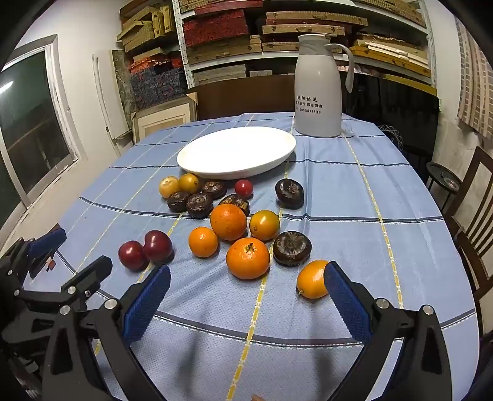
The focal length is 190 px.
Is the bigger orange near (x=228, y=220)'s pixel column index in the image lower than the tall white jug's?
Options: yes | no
yes
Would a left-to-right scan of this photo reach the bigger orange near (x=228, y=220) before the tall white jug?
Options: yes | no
yes
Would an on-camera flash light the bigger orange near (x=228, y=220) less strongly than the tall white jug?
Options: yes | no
no
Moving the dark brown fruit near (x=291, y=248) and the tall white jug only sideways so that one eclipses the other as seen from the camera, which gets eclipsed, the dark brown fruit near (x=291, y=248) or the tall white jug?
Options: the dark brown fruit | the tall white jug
the tall white jug
